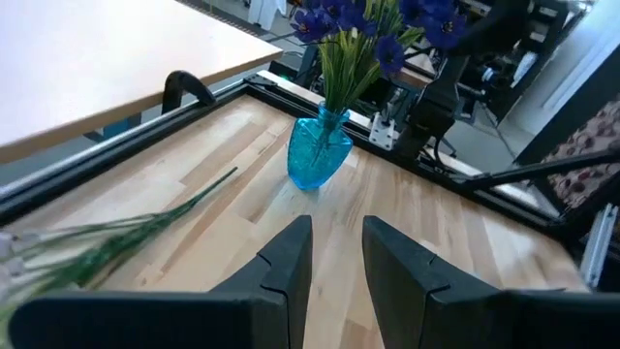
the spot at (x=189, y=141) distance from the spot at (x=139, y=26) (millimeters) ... 497
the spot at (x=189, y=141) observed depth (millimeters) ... 471
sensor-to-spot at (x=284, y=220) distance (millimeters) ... 410
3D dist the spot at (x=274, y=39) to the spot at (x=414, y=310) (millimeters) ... 4788
